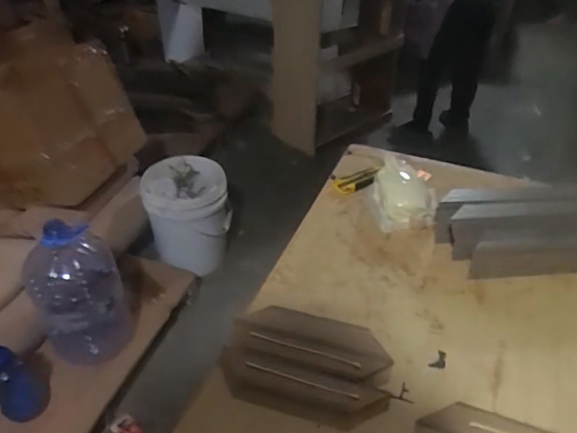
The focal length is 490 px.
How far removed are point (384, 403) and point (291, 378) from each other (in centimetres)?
12.0

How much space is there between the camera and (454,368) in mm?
654

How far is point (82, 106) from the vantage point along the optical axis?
59.23 inches

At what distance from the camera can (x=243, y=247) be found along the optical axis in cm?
207.1

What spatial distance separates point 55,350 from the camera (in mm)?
1409

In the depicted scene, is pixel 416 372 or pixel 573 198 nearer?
pixel 416 372

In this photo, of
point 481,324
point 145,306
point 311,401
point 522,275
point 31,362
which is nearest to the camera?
point 311,401

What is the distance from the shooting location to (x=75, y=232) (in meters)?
1.258

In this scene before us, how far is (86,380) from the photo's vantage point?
140.4cm

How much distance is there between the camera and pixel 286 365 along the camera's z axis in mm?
644

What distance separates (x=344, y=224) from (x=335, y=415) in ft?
1.250

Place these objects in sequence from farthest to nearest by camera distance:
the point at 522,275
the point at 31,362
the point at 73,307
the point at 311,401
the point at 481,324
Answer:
the point at 31,362
the point at 73,307
the point at 522,275
the point at 481,324
the point at 311,401

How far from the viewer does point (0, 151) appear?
4.896ft

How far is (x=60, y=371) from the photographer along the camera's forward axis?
55.17 inches

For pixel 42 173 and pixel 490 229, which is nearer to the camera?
pixel 490 229

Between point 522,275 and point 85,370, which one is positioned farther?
point 85,370

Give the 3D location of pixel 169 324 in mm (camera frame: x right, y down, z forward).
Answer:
(-382, 348, 1580)

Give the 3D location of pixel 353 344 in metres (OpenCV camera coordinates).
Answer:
(0.088, 0.174, 0.668)

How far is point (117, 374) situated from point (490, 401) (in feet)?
3.717

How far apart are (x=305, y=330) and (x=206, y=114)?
5.970ft

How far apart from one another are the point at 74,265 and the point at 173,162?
0.593m

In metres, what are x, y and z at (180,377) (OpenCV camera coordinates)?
(-0.323, 0.485, 1.478)

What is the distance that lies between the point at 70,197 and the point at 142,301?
1.279 feet
